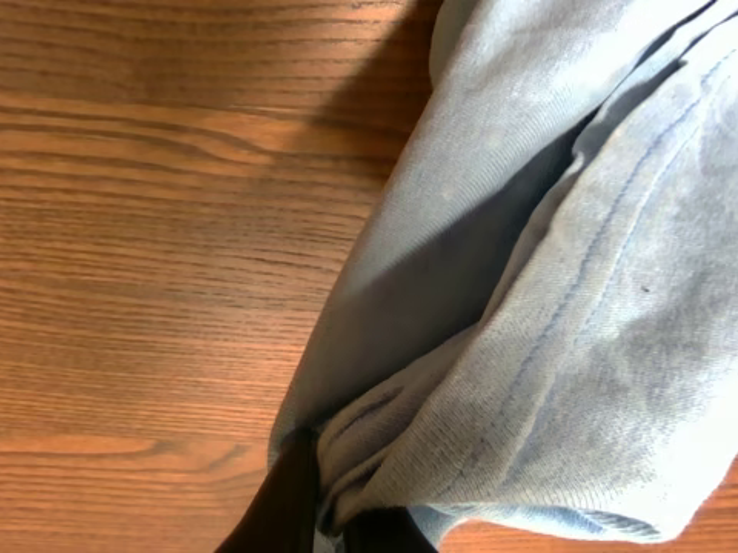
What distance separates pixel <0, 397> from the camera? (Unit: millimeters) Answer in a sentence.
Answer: Pixel <0, 397> is at a depth of 216 millimetres.
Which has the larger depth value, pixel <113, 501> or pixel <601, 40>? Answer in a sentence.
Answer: When pixel <113, 501> and pixel <601, 40> are compared by camera distance, the farther is pixel <113, 501>.
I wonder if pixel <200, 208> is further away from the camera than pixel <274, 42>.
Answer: Yes
